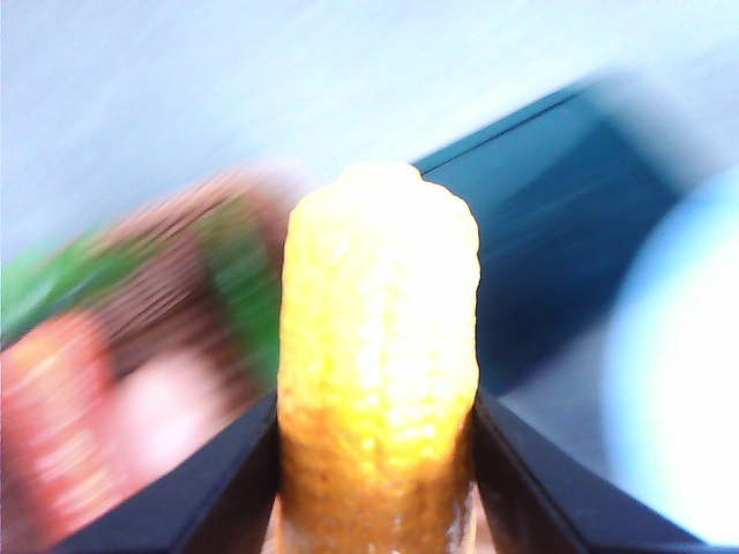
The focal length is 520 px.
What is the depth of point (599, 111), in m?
0.428
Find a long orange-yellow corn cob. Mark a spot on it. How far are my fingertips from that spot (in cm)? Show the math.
Where the fingertips would meet: at (382, 403), depth ≈ 12.3 cm
Long orange-yellow corn cob: at (379, 368), depth ≈ 9.1 cm
Ahead = object depth − fingertip depth = 9.1 − 12.3 = -3.2 cm
Right of the fingertips ≈ -0.1 cm
Down from the fingertips ≈ -1.4 cm
Straight-line distance = √(ahead² + right² + down²) = √((-3.2)² + (-0.1)² + (-1.4)²) = 3.5 cm
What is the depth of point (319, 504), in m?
0.095
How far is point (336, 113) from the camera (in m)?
0.398
